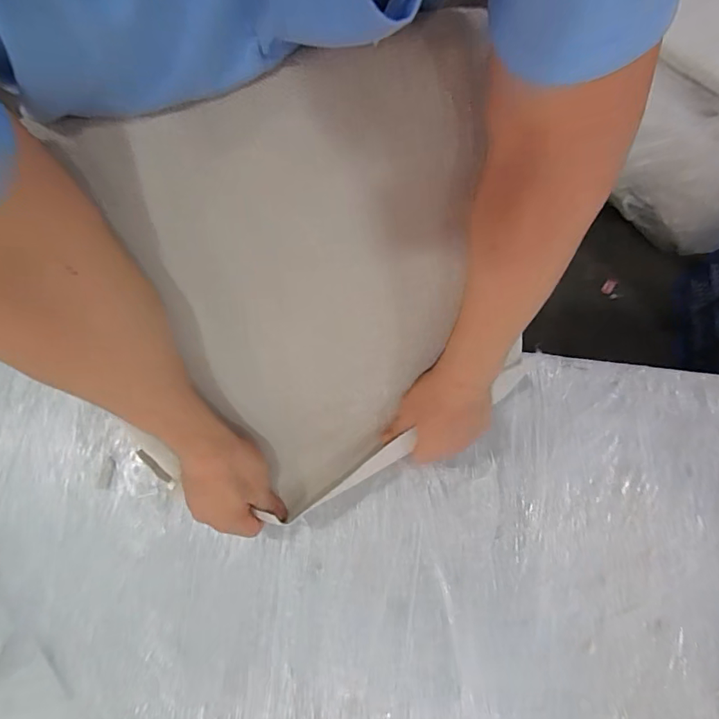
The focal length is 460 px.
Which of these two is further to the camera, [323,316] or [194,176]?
[323,316]

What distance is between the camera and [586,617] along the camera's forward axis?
49.3 centimetres

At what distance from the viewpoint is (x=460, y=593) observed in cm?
50.7

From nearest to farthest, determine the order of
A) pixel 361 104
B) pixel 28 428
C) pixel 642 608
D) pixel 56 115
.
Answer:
pixel 56 115, pixel 361 104, pixel 642 608, pixel 28 428

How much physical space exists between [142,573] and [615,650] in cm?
52.8

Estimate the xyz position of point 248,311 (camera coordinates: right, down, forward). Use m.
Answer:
(-0.097, -0.043, 0.410)

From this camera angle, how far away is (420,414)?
0.48 meters

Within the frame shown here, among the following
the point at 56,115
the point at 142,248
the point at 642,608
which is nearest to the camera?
the point at 56,115

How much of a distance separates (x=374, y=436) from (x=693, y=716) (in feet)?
1.41

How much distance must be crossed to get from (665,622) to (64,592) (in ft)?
2.18

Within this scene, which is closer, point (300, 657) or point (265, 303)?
point (265, 303)

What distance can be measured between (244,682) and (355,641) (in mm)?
124

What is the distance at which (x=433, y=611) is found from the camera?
506 mm

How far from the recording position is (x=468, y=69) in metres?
0.32

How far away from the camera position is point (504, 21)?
8.97 inches

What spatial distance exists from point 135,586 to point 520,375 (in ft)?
1.70

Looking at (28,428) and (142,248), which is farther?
(28,428)

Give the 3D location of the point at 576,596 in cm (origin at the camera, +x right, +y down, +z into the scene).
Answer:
(23.9, 26.0, 50.1)

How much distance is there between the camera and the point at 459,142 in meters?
0.34

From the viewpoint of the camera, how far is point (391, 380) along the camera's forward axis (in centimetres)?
49.4

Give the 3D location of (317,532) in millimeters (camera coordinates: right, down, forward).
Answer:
(-48, 201, 544)

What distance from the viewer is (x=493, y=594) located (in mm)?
508

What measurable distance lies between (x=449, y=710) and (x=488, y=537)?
0.17 metres
